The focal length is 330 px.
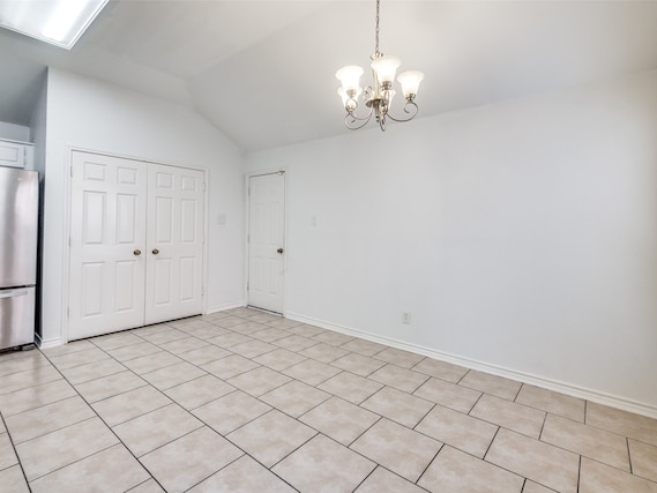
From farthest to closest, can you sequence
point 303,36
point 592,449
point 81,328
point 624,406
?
point 81,328, point 303,36, point 624,406, point 592,449

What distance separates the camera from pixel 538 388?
8.94 feet

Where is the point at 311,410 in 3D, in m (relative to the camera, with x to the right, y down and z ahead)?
(-0.12, 1.14, 2.31)

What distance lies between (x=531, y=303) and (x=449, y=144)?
159 centimetres

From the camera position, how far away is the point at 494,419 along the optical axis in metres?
2.25

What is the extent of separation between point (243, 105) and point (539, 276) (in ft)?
12.1

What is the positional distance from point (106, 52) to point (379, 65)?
3015 mm

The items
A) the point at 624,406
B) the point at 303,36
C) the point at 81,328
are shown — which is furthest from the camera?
the point at 81,328

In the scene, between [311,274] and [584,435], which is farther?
[311,274]

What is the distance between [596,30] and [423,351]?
286cm

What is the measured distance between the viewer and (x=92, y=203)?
368cm

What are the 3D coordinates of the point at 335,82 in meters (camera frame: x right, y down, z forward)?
(0.07, -1.60, 3.23)

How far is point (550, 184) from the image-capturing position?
8.84 ft

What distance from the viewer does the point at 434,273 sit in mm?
3324

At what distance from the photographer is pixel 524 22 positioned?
2.29m

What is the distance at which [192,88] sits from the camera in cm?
406

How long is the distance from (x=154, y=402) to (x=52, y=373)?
117 centimetres

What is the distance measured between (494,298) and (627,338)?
2.93 feet

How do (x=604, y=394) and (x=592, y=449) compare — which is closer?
(x=592, y=449)

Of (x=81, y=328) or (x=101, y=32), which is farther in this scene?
(x=81, y=328)

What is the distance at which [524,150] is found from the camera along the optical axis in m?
2.81

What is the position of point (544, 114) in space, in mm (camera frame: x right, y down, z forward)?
(1743, -1064, 2714)

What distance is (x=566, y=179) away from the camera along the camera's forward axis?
2.63 m
